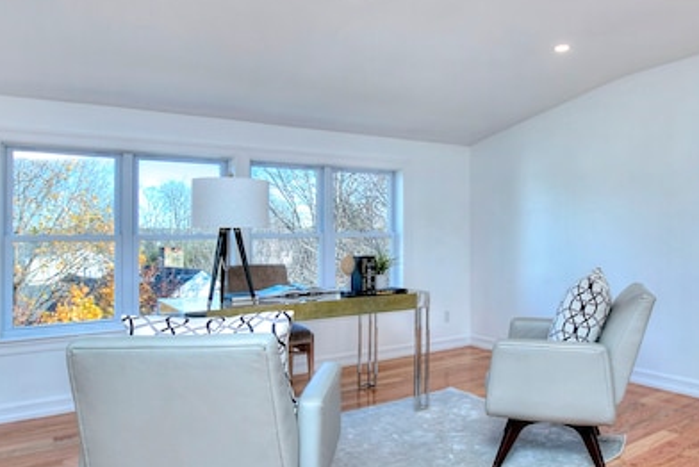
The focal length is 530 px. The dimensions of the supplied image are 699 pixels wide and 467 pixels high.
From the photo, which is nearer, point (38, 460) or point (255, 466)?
point (255, 466)

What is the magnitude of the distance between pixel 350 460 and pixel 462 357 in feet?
7.85

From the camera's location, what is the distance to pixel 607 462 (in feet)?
8.13

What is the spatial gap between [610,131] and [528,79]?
81cm

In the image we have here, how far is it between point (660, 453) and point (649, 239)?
68.1 inches

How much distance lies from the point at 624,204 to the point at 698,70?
1.04 meters

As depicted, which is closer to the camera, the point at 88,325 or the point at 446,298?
the point at 88,325

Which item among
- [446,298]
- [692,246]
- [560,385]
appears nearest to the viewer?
[560,385]

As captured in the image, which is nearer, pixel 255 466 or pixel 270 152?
pixel 255 466

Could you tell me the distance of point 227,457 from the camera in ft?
5.01

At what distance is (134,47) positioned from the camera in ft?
10.2

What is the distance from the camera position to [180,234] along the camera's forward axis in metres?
4.11

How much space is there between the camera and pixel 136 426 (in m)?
1.53

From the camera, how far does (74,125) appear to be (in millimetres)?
3721

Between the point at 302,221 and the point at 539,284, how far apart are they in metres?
2.18

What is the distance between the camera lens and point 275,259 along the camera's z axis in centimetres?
448

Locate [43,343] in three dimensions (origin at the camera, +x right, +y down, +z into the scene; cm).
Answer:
(-196, 72, 363)

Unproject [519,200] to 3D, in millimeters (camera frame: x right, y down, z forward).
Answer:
(1606, -306, 4796)

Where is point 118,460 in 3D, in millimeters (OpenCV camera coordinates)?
(-653, 654, 1565)

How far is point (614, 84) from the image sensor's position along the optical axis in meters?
3.95

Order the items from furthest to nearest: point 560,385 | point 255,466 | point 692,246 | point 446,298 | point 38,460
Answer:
point 446,298, point 692,246, point 38,460, point 560,385, point 255,466

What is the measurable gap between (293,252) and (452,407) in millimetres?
1917

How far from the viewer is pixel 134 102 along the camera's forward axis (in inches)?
149
